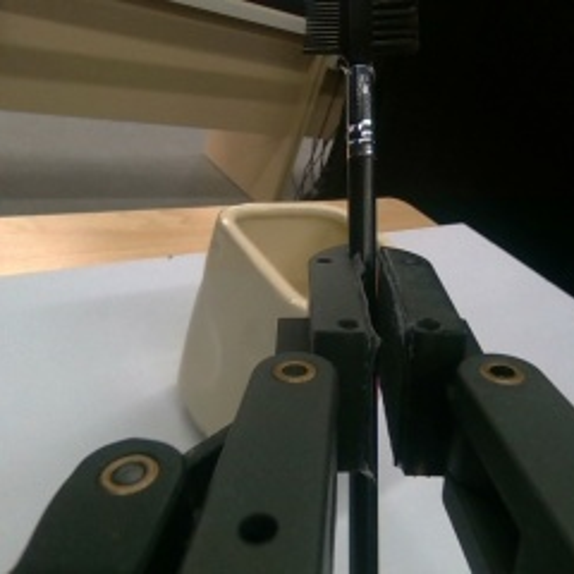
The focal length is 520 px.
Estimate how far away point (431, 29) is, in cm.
136.5
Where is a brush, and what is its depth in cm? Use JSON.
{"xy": [357, 180], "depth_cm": 12.0}
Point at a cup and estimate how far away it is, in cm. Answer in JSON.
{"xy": [254, 302], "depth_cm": 20.3}
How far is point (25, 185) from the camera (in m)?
1.702
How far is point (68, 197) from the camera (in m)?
1.721
